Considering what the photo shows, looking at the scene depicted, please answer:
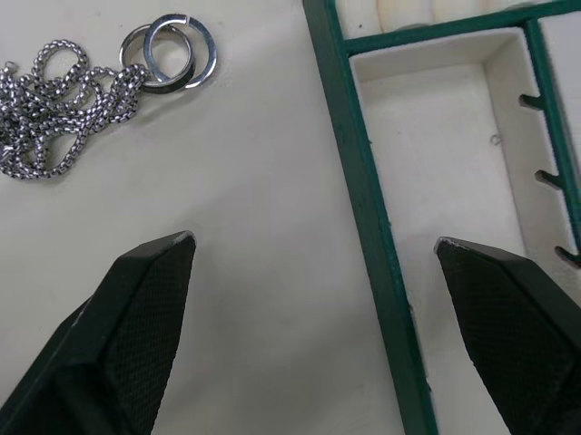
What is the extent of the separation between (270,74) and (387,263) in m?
0.067

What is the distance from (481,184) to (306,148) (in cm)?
5.7

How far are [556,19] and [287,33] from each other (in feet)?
0.243

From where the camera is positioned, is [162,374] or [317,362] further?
[317,362]

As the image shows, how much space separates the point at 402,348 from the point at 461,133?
6.9 centimetres

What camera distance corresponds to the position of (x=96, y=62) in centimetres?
10.6

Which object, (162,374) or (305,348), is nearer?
(162,374)

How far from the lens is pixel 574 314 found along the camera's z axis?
6.3 centimetres

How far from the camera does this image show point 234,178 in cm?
10.8

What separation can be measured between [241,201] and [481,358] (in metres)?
0.075

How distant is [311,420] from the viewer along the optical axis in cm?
10.4

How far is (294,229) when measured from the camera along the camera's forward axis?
0.108 m

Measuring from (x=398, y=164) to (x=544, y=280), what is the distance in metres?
0.052

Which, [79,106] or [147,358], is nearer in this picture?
[147,358]

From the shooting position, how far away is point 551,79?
0.092 m

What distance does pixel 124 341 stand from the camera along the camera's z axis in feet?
0.199

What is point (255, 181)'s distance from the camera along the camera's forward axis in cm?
10.8

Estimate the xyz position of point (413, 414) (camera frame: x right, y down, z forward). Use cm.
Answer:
(3.3, 5.3, 9.4)

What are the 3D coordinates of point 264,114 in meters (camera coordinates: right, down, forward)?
(-0.008, -0.032, 0.109)

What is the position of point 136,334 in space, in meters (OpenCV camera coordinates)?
(-0.028, 0.021, 0.065)

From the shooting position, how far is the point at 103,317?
0.198ft
